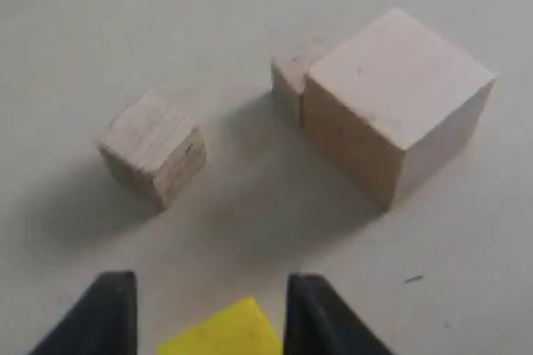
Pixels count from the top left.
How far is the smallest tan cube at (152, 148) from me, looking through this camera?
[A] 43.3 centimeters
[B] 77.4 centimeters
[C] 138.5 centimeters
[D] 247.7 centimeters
A
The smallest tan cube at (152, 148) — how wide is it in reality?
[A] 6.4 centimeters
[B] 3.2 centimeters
A
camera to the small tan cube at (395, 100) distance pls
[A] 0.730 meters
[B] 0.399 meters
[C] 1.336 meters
B
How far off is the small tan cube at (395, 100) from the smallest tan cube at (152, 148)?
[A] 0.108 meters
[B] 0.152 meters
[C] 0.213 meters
B
